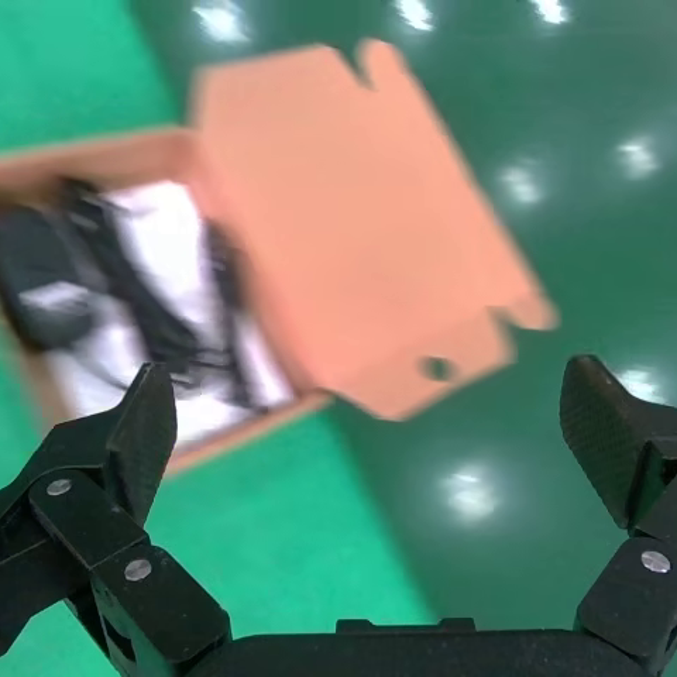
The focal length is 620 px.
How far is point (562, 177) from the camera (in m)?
0.63
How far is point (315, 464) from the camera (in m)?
0.48
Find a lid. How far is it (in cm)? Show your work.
Pixel: (392, 271)
Opposite edges: (263, 58), (457, 387)
Apparent span = sqrt((457 - 263)**2 + (387 - 58)**2) = 382 px
Real span ~ 32.6 cm
Depth = focal length * real span / apparent span = 620 * 32.6 / 382 = 52.9 cm
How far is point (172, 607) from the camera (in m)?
0.08
